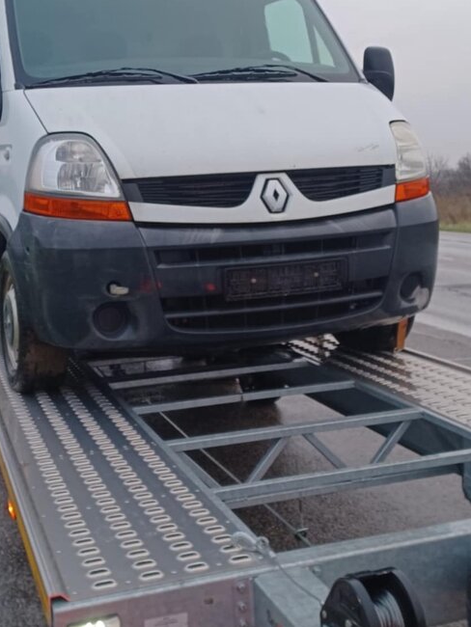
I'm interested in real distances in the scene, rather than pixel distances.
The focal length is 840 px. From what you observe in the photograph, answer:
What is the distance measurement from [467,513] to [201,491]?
82.2 inches

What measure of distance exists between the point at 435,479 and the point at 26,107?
292 cm

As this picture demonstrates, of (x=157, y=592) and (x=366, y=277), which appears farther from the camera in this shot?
(x=366, y=277)

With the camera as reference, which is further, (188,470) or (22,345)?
(22,345)

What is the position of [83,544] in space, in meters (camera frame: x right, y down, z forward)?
(-0.42, 0.63, 2.34)

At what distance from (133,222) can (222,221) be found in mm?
370

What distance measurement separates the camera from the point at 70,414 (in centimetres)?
360

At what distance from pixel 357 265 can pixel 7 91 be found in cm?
191

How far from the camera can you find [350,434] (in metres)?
5.54

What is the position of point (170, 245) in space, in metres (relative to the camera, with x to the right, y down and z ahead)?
(-0.26, -0.28, 3.40)

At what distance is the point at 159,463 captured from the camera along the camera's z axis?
298 cm

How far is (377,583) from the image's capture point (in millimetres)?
1838

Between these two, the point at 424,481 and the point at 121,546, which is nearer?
the point at 121,546

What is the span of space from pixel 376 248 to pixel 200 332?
2.94ft

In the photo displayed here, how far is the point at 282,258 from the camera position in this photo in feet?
11.7

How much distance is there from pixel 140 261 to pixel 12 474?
37.9 inches

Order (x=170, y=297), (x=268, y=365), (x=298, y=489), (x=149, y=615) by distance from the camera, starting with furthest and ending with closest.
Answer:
(x=268, y=365) > (x=170, y=297) > (x=298, y=489) > (x=149, y=615)

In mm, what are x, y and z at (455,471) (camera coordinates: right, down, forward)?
(817, 585, 3268)

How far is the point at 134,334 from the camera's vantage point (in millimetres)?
3475

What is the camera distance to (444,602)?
2.34 metres

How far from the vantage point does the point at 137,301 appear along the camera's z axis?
11.2ft

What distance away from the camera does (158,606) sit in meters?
2.02

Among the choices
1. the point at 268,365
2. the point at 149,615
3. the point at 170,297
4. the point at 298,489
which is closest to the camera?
the point at 149,615
